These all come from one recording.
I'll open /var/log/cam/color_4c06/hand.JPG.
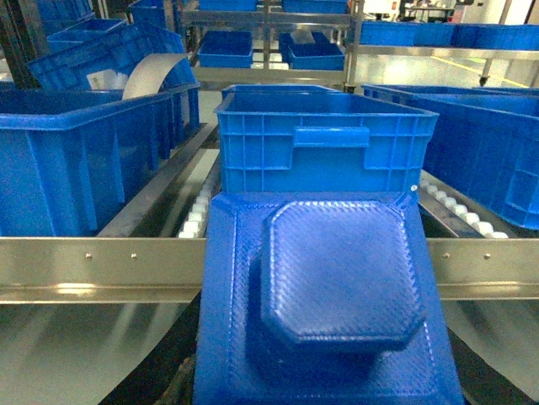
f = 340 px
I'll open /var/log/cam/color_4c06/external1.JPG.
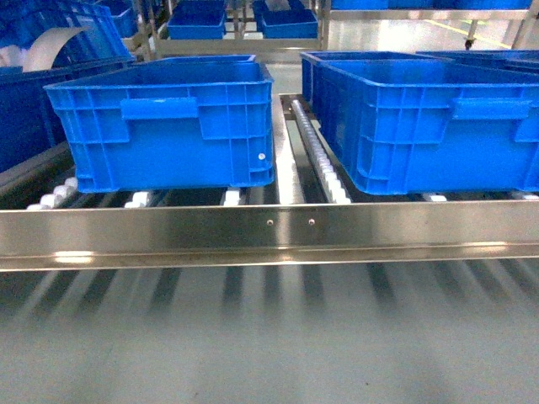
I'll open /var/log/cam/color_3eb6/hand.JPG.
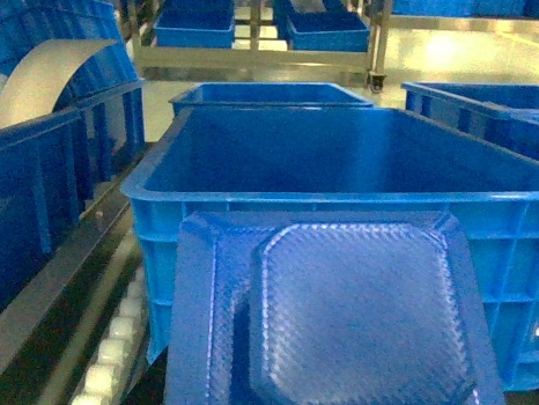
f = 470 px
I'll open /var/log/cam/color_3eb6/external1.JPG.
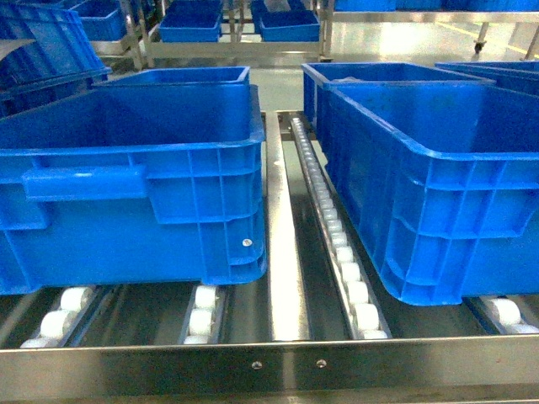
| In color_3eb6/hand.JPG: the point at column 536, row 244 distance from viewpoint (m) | 0.31 |
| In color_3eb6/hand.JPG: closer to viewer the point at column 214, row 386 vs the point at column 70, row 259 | point at column 214, row 386 |
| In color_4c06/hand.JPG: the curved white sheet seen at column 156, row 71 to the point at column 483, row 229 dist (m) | 0.73 |
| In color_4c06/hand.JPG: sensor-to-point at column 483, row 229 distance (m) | 0.54 |
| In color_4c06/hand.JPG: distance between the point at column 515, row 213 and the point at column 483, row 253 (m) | 0.12 |
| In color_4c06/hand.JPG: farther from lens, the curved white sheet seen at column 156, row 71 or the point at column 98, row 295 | curved white sheet seen at column 156, row 71 |
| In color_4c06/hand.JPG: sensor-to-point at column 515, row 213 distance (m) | 0.52 |
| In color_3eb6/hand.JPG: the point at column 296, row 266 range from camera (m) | 0.06 |
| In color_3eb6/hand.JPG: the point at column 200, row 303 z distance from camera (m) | 0.06 |
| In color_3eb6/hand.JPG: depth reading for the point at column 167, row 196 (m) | 0.28 |
